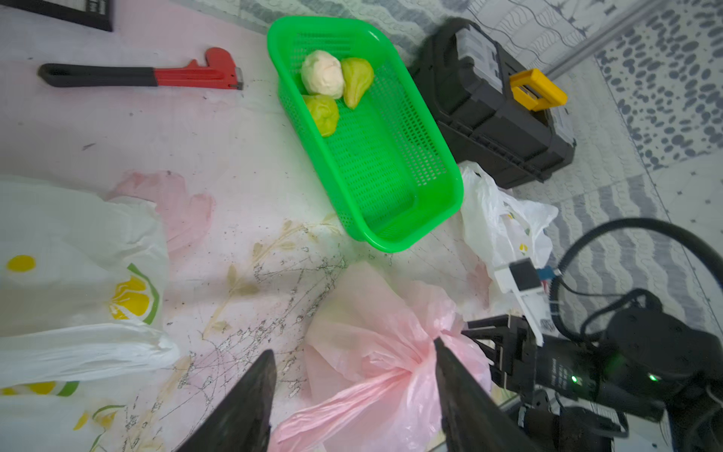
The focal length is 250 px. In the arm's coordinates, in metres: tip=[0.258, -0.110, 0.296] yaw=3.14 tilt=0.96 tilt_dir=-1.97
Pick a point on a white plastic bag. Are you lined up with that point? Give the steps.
White plastic bag: at (84, 256)
Spot straight below the gripper: (249, 341)
Error right in the picture ≈ -0.142 m
Error up in the picture ≈ 0.061 m
Picture right, in the arm's axes = (cos(yaw), sin(yaw)) = (cos(3.14), sin(3.14)) = (-1.000, 0.002)
Picture up, in the arm's axes = (-sin(yaw), cos(yaw)) = (-0.002, -1.000)
Move = error right × picture right + error up × picture up = -0.142 × (-1.000, 0.002) + 0.061 × (-0.002, -1.000) = (0.142, -0.061) m
New position = tip + move = (0.258, -0.110) + (0.142, -0.061) = (0.400, -0.171) m
Distance to move = √(0.142² + (-0.061)²) = 0.155 m
Lined up (within 0.02 m)? 0.155 ≥ 0.02, so no
